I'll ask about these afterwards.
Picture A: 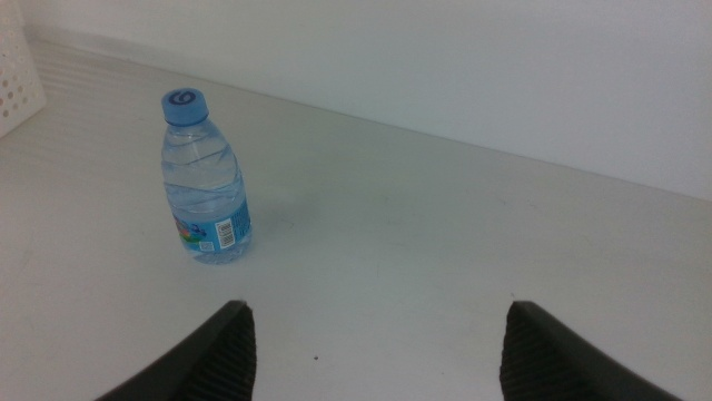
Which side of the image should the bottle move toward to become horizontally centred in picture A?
right

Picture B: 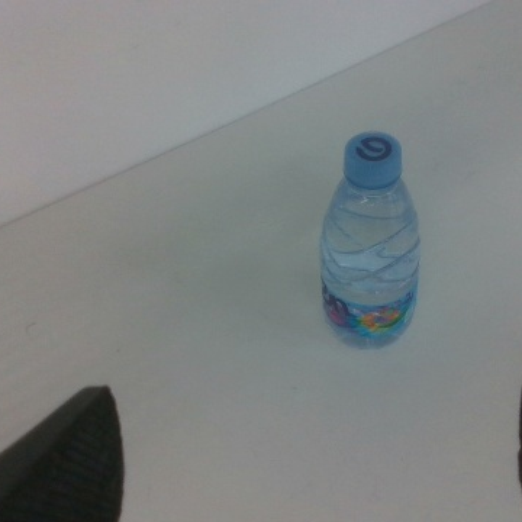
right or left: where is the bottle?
right

